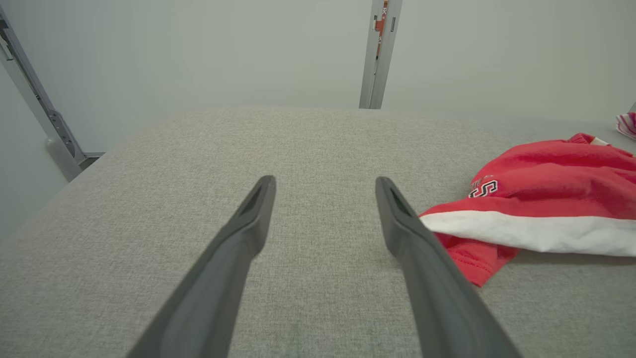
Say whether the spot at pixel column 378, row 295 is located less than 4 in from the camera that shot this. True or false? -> False
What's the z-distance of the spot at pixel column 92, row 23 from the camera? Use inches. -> Its depth is about 24.0 in.
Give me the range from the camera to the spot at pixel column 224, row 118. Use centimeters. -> The depth is 40.4 cm.
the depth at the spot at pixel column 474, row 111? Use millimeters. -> Roughly 795 mm from the viewpoint.
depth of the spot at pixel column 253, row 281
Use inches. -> 7.1 in.
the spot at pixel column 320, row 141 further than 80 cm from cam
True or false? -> False
